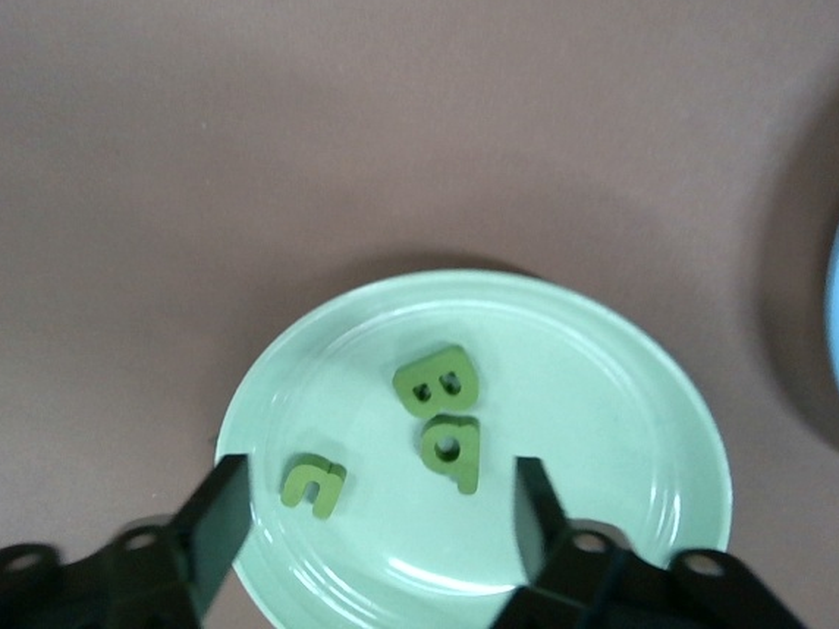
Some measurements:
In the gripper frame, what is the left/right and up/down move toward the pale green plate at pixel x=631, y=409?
0.094 metres right, 0.008 metres up
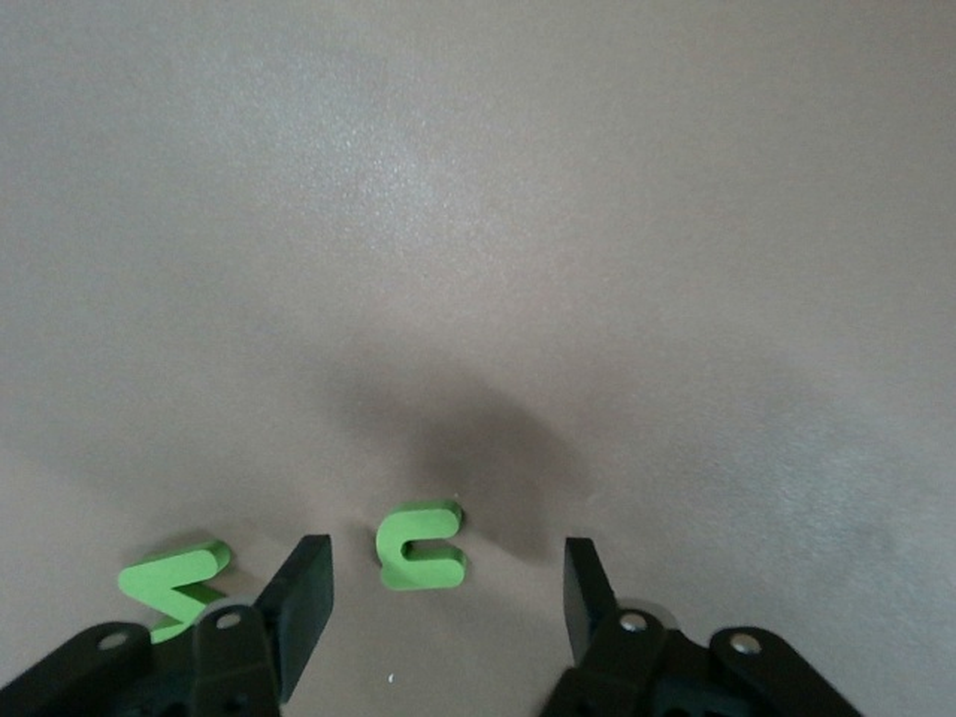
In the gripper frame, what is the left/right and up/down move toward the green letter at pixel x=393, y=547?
0.015 metres left, 0.010 metres up
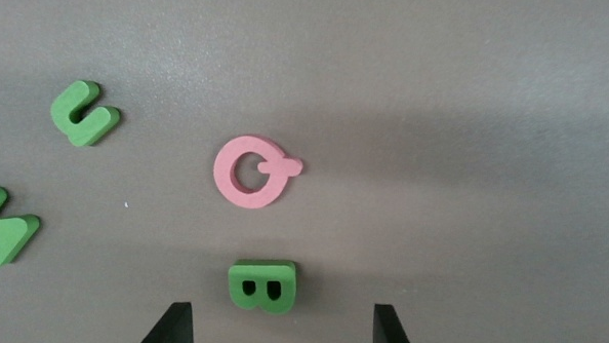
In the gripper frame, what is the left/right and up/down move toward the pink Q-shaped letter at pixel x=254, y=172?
0.014 metres left, 0.065 metres up
